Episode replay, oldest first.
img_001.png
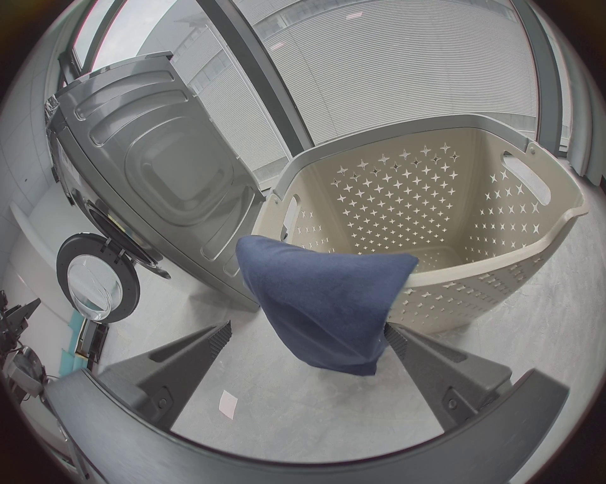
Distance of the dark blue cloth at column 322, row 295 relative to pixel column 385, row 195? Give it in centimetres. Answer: 30.4
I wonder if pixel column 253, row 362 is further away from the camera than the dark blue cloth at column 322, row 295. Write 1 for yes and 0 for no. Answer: 1
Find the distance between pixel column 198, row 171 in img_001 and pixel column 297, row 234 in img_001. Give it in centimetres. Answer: 33.5
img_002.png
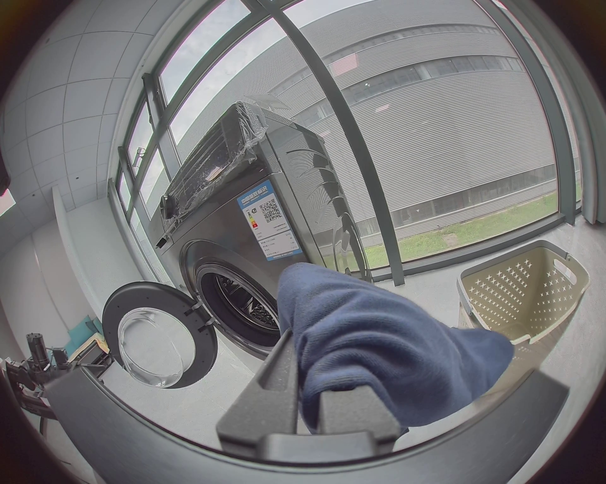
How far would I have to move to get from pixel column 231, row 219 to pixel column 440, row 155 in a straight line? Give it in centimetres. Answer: 102.9
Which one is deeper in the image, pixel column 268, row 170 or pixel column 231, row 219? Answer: pixel column 231, row 219
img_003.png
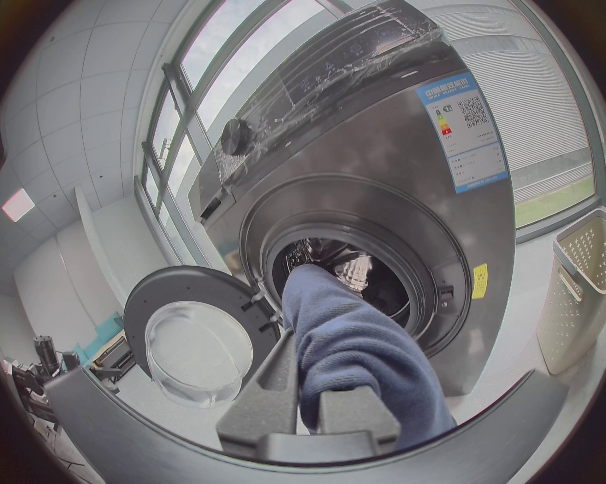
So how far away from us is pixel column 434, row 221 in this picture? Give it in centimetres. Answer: 15.3
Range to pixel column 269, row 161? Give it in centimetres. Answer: 21.6
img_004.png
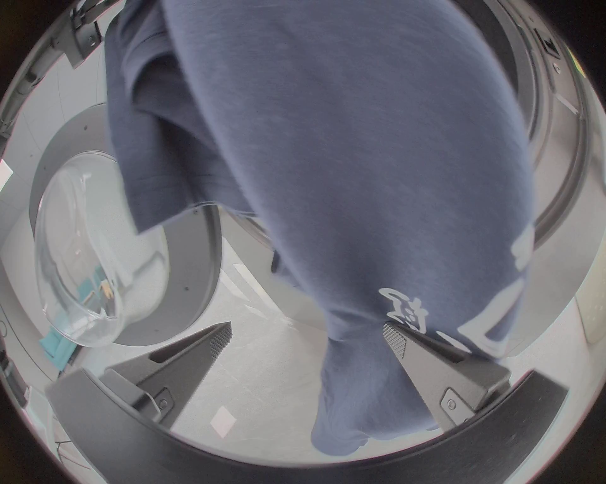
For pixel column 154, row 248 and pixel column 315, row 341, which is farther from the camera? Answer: pixel column 315, row 341
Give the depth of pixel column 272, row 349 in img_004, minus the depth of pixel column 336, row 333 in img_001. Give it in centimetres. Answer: 31.6
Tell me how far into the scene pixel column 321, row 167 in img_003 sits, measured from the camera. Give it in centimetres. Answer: 19.0
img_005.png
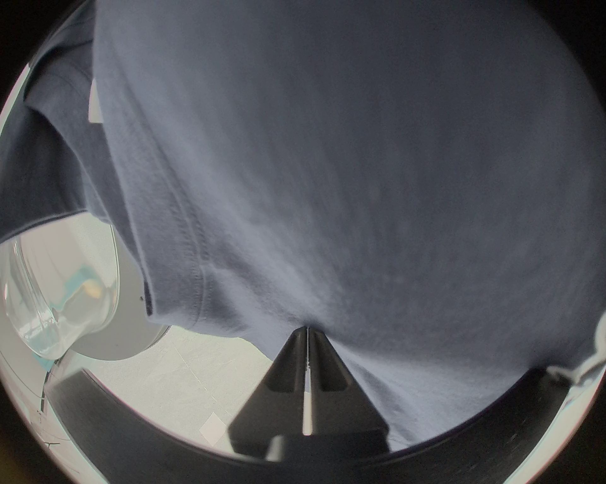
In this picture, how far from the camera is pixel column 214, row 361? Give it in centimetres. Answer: 37.1
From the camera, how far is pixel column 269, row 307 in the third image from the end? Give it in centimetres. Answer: 42.4
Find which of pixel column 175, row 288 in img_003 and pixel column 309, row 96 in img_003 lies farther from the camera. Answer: pixel column 175, row 288 in img_003
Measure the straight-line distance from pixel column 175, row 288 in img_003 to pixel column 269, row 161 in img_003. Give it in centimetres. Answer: 35.2
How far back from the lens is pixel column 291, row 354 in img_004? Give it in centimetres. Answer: 37.9
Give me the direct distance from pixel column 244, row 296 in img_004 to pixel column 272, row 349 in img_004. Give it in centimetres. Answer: 29.9
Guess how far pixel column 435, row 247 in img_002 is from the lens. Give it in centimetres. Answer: 85.0
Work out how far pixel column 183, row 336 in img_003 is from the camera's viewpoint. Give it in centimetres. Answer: 30.6
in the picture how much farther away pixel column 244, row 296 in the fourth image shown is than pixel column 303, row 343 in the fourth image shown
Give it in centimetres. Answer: 25.8
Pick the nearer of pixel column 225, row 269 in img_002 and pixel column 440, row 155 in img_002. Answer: pixel column 225, row 269 in img_002
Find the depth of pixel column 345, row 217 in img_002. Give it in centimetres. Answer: 45.3
